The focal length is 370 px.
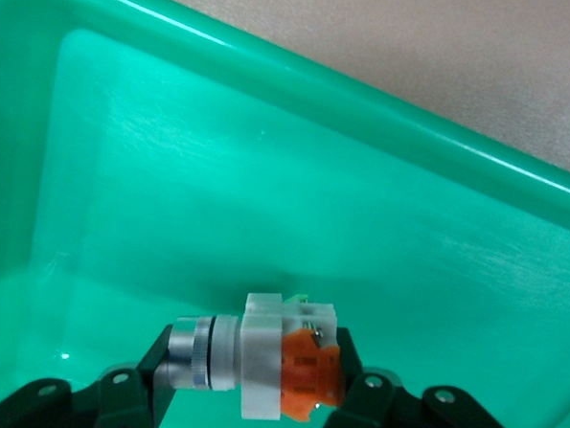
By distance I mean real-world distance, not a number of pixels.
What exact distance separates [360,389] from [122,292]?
0.438 ft

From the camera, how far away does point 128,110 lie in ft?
0.508

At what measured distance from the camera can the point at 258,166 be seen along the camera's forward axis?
0.528ft

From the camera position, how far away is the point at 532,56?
0.462ft

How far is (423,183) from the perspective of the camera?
6.31 inches

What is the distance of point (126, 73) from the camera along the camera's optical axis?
0.489 ft

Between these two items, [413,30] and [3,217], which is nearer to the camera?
[413,30]

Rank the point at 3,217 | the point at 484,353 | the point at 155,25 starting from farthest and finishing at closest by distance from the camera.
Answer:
1. the point at 484,353
2. the point at 3,217
3. the point at 155,25

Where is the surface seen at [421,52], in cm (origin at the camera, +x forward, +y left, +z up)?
(14.2, -5.2, 6.2)

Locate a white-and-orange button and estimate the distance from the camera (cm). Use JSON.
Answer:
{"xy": [259, 363], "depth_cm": 12.3}

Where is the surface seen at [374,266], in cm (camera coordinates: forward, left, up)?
(17.6, -4.2, -2.5)

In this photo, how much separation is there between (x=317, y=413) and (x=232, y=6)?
21.1cm

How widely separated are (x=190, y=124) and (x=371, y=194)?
83mm

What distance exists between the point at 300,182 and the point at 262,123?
0.030 metres

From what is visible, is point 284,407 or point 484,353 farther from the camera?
point 484,353

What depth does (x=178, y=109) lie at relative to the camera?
6.05 inches

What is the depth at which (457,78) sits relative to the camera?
5.70 inches

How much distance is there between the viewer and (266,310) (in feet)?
0.458
